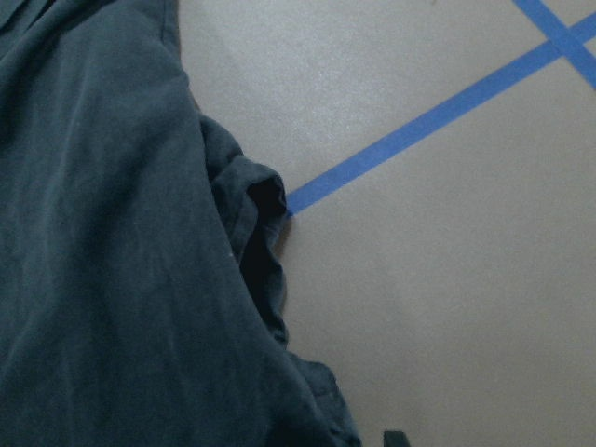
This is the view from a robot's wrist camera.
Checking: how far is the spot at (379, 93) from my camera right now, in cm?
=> The spot at (379, 93) sits about 19.9 cm away.
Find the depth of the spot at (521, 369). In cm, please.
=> That's 16.1 cm.
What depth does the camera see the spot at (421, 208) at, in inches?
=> The camera is 7.2 in from the spot at (421, 208).
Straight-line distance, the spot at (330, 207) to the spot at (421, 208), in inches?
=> They're about 1.5 in apart.
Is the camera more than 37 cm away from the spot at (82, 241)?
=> no
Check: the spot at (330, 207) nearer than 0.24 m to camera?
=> yes
